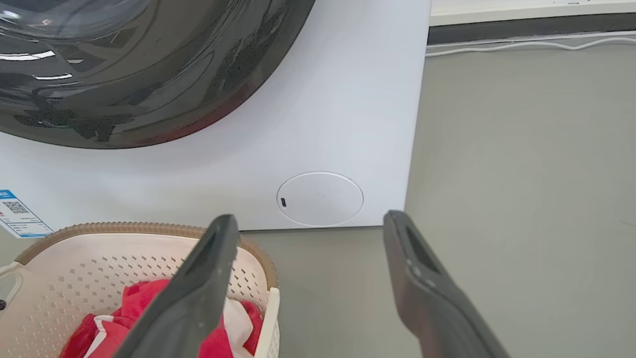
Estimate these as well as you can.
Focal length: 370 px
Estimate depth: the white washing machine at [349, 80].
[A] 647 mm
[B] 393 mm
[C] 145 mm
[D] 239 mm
B
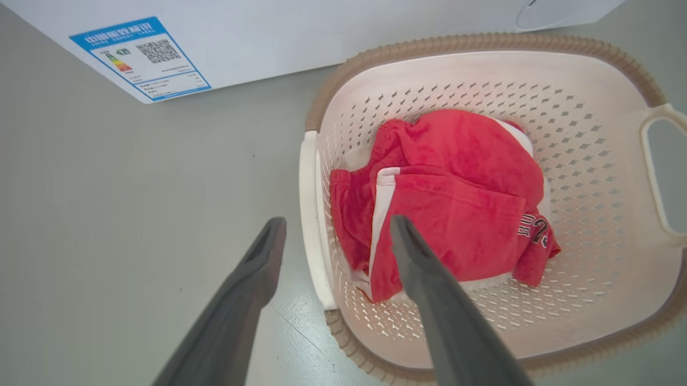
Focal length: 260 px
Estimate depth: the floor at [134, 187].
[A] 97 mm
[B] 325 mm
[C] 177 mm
B
